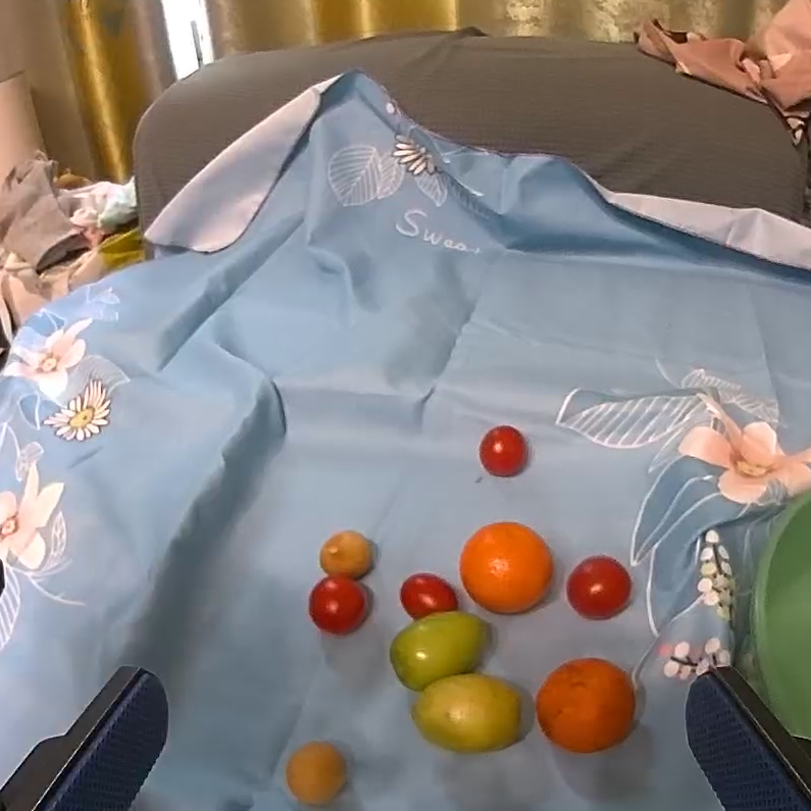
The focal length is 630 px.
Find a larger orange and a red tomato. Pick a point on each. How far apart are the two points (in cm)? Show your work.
Larger orange: pixel (508, 565), depth ~ 29.1 cm
Red tomato: pixel (598, 589), depth ~ 29.1 cm
Difference in the image plane ~ 4.5 cm
Depth difference = 29.1 - 29.1 = 0.0 cm
Straight-line distance = sqrt(difference in the image plane**2 + depth difference**2) = sqrt(4.5**2 + 0.0**2) = 4.5 cm
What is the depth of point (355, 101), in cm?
54.3
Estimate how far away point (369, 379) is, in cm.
39.7
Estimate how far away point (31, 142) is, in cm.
87.7
